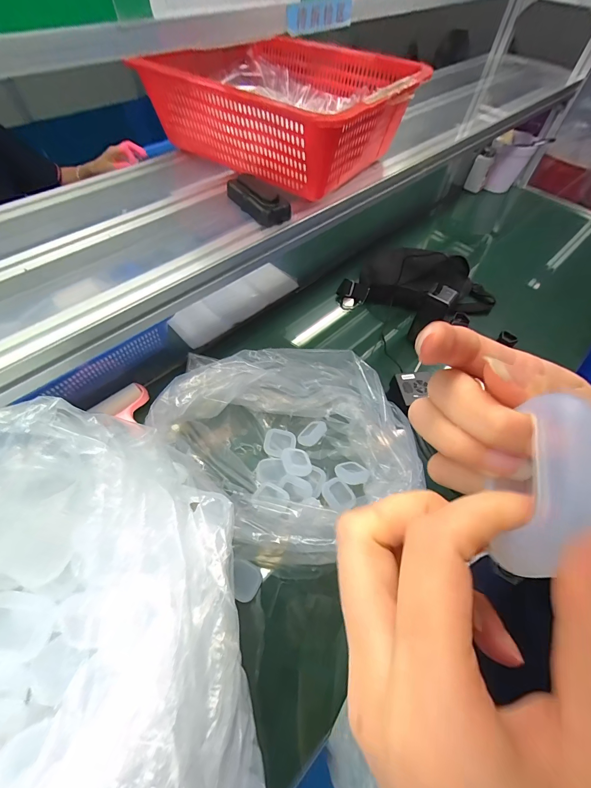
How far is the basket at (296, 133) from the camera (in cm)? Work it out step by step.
Edges: (125, 62), (403, 114)
Physical size ≈ 43.8 cm
Size in the image = sqrt((403 - 125)^2 + (114 - 62)^2) = 283 px
Focal length ≈ 330 px
Distance = focal length * physical size / size in the image = 330 * 43.8 / 283 = 51.1 cm
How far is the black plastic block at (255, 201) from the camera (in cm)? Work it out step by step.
Edges: (232, 178), (286, 221)
Physical size ≈ 9.9 cm
Size in the image = sqrt((286 - 232)^2 + (221 - 178)^2) = 69 px
Distance = focal length * physical size / size in the image = 330 * 9.9 / 69 = 47.3 cm
